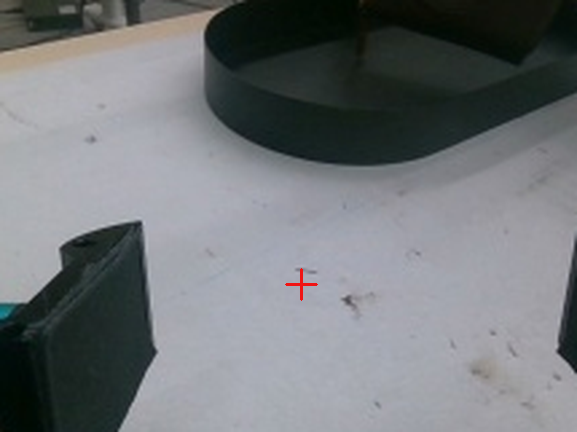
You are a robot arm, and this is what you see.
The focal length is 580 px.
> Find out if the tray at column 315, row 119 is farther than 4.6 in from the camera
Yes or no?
Yes.
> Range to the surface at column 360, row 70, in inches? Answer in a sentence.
Relative to the camera, the surface at column 360, row 70 sits at a depth of 14.6 in.
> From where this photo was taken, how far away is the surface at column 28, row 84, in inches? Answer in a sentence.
Along the camera's viewing axis, the surface at column 28, row 84 is 13.0 in out.
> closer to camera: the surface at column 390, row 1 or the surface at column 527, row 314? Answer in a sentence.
The surface at column 390, row 1 and the surface at column 527, row 314 differ in depth, and the closer of them is the surface at column 527, row 314.
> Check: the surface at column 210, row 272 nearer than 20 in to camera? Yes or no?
Yes.
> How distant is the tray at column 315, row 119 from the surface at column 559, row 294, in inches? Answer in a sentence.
The segment joining the surface at column 559, row 294 and the tray at column 315, row 119 has a length of 5.1 in.
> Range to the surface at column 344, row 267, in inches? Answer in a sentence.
From the viewpoint of this photo, the surface at column 344, row 267 is 8.9 in away.
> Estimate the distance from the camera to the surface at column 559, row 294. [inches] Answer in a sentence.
Relative to the camera, the surface at column 559, row 294 sits at a depth of 8.7 in.
